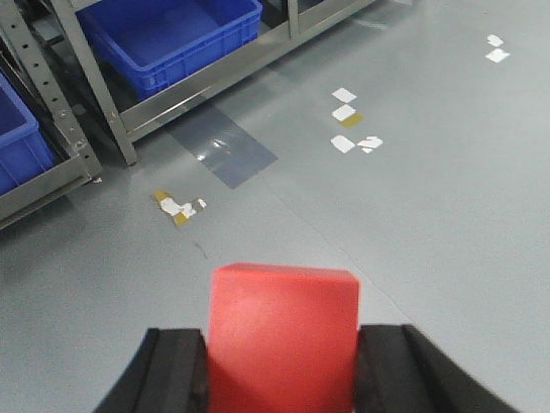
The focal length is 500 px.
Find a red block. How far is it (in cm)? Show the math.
Location: (283, 337)
Edge pixels: (209, 340), (355, 351)
Apparent span = √((355 - 209)² + (351 - 340)²) = 146 px
True span ≈ 3.3 cm
Distance from the camera = focal length × true span / apparent span = 500 × 3.3 / 146 = 11.3 cm
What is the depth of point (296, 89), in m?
1.693
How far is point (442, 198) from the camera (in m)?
1.393
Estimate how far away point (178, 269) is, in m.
1.297
